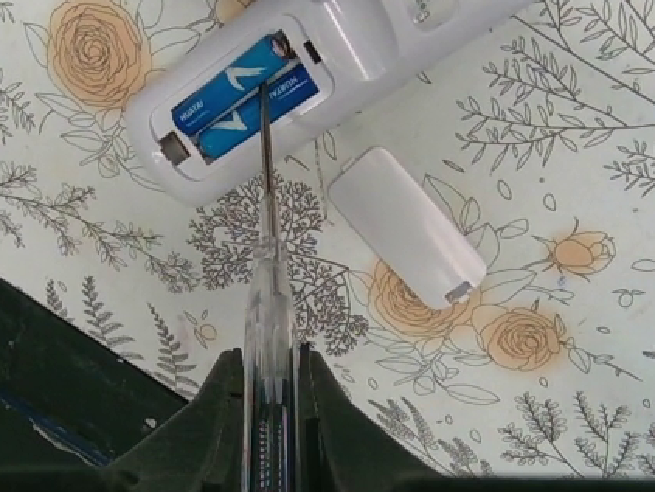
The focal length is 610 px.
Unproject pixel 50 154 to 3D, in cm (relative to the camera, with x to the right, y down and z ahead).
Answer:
(-10.9, -3.6, 23.5)

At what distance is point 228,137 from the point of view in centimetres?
19.8

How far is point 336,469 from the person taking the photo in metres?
0.076

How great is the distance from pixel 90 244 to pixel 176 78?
87 millimetres

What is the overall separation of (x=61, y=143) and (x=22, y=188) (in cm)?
2.9

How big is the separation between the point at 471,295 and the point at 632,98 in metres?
0.082

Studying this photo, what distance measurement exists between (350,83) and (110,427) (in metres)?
0.205

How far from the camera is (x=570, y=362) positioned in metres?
0.232

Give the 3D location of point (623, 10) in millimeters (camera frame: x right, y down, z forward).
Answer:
(85, -68, 187)

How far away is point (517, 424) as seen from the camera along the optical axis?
0.246 metres

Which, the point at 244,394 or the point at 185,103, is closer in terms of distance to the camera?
the point at 244,394

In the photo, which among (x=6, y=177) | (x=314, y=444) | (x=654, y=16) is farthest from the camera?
(x=6, y=177)

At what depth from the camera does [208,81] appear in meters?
0.193

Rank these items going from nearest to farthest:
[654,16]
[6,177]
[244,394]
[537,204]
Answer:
[244,394] < [654,16] < [537,204] < [6,177]

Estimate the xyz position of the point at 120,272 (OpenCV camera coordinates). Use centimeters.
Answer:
(-8.7, 1.1, 25.0)

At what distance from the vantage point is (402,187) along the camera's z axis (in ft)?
0.705

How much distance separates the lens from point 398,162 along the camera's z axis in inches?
8.37

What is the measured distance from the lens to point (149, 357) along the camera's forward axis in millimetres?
264

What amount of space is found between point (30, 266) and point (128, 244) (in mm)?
50

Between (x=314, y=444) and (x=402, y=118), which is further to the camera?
(x=402, y=118)

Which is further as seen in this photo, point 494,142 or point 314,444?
point 494,142

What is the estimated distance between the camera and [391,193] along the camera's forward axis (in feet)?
0.709

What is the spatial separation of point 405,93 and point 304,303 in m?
0.088
